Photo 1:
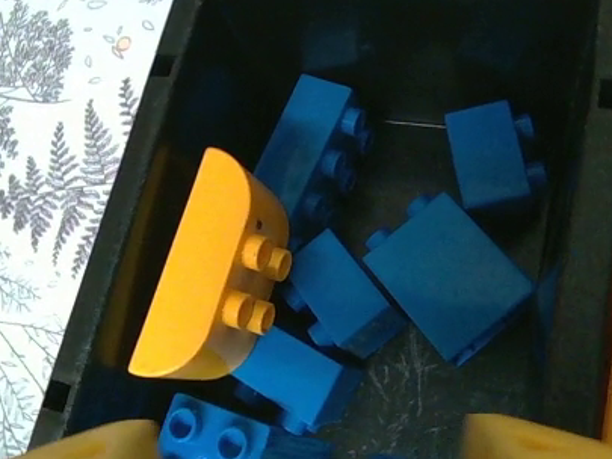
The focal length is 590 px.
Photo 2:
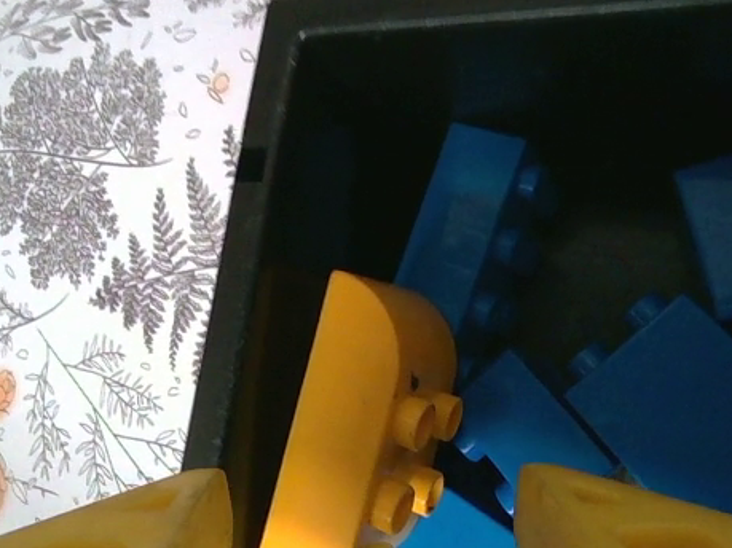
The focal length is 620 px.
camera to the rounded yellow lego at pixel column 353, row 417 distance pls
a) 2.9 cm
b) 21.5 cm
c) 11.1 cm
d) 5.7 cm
c
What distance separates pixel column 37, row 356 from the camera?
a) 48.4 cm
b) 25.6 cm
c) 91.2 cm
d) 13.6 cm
b
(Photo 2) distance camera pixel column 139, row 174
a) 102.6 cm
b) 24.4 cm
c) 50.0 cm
b
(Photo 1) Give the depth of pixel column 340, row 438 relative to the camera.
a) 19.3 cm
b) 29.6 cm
a
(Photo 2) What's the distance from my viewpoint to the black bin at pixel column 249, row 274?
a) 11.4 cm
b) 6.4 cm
a
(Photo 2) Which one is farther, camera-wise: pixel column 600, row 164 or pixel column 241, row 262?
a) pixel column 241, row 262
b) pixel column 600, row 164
b
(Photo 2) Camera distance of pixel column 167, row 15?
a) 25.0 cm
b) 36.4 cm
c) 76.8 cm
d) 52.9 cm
a
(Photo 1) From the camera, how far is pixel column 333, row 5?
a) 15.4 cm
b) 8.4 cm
a
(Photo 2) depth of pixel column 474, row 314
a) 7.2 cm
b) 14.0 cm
b
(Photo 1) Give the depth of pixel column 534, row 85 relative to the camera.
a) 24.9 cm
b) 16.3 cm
b
